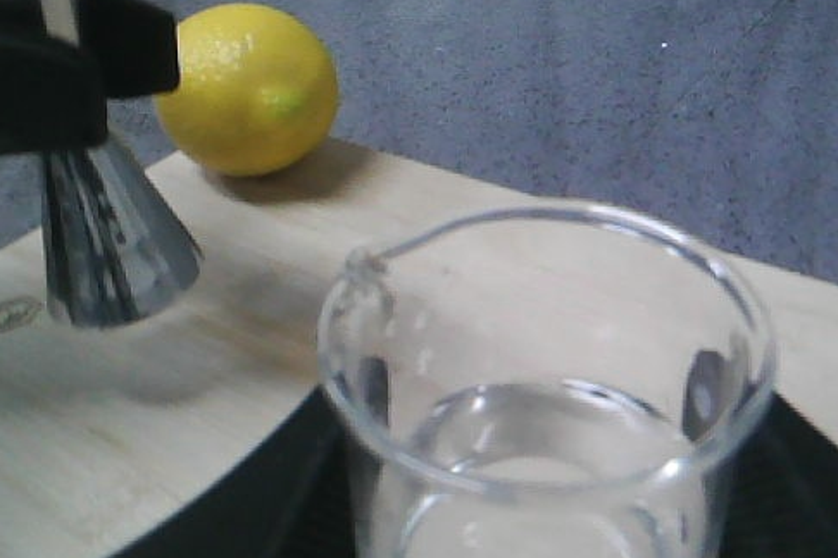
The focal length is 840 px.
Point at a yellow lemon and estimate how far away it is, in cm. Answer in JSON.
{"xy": [252, 105], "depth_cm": 29.8}
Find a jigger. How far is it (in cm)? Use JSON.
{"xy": [121, 255], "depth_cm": 22.0}
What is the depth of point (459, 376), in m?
0.115
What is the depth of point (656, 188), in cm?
35.5
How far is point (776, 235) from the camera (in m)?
0.322
